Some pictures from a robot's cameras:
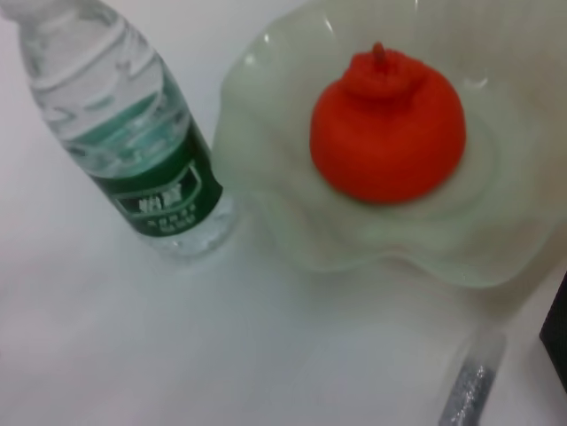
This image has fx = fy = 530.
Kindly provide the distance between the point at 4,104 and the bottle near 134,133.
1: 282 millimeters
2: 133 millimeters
1
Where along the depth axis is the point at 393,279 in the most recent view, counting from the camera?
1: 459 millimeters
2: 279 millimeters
2
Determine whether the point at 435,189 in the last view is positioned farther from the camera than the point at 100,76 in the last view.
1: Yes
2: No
1
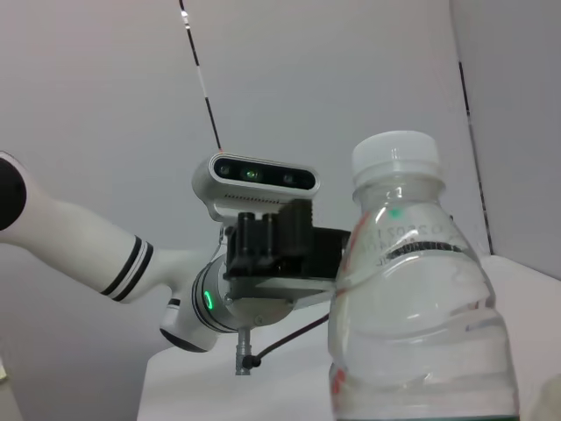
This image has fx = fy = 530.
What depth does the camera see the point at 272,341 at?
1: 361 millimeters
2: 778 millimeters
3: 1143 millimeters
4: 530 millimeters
2
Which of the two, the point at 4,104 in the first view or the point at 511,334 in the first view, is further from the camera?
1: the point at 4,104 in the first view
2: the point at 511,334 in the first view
1
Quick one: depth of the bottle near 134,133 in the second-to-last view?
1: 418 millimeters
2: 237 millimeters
2
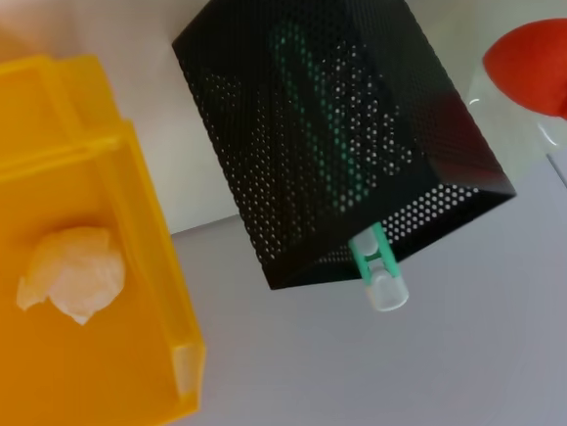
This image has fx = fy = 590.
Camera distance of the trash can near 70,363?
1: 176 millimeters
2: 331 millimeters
2
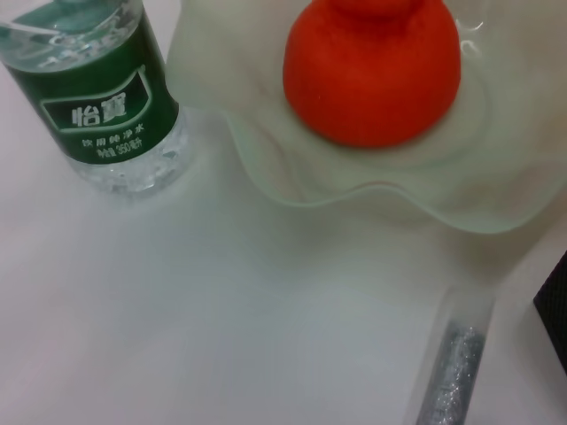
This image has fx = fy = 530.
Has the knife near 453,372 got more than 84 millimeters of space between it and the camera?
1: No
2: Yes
2
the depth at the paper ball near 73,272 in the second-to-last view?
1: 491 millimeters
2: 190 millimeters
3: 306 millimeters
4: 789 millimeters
3
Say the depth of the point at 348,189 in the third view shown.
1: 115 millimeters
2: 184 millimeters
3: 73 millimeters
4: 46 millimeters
2
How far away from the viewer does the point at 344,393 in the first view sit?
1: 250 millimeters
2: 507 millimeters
1
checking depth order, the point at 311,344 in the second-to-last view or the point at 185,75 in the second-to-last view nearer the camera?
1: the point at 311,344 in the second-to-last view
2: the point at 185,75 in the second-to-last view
2
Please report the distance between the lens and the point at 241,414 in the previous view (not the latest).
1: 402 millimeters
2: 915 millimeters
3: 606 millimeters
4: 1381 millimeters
1
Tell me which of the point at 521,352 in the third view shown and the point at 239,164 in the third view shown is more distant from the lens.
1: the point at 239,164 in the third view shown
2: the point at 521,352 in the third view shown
2
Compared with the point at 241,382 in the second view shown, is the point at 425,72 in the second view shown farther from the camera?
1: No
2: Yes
2
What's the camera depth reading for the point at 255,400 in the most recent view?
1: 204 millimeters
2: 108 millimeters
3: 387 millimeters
1
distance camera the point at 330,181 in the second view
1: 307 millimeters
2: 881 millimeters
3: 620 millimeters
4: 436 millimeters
2
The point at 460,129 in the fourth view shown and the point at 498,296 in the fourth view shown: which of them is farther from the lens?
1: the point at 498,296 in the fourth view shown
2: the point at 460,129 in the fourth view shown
2
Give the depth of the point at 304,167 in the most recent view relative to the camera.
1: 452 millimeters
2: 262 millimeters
2
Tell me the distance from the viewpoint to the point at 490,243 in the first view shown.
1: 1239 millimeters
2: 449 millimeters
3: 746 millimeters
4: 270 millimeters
4
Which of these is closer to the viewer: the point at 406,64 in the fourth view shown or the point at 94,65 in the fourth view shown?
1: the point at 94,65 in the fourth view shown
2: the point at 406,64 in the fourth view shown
1
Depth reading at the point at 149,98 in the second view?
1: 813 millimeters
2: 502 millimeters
1
